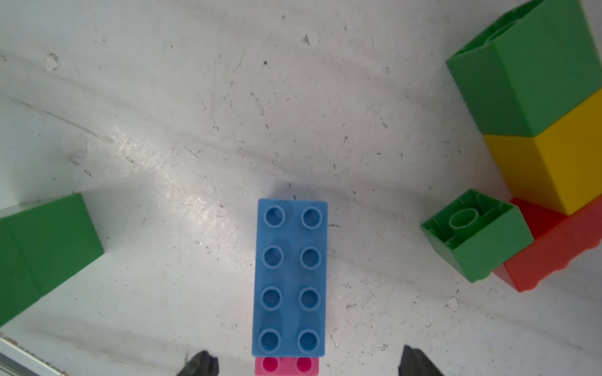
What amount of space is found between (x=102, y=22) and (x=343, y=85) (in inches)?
4.17

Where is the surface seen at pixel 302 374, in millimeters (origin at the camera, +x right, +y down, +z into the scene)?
(1, 83, 126)

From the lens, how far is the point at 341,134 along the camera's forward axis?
13.8 cm

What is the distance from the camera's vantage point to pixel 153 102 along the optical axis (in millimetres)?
132

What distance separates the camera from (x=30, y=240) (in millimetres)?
110

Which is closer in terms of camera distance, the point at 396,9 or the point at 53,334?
the point at 396,9

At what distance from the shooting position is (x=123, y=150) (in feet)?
0.443

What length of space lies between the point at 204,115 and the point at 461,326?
0.183 m

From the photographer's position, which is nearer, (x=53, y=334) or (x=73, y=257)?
(x=73, y=257)

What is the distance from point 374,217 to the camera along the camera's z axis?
0.482 feet

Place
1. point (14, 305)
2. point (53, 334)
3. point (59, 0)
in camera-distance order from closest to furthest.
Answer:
1. point (14, 305)
2. point (59, 0)
3. point (53, 334)

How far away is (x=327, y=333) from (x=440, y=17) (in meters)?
0.162

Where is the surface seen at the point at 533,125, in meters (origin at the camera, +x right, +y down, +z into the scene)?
(0.091, -0.023, 0.108)

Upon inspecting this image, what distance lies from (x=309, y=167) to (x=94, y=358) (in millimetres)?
159

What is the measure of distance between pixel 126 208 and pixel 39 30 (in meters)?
0.076

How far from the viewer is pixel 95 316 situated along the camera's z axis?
0.495 feet

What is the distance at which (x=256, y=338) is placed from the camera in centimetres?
11.3

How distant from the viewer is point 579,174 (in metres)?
0.113

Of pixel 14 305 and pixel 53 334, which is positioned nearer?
pixel 14 305

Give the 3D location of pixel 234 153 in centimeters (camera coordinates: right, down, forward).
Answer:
(-3.2, -1.5, 13.8)

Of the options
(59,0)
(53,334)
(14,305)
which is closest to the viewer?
(14,305)

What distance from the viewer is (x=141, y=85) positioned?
0.427ft
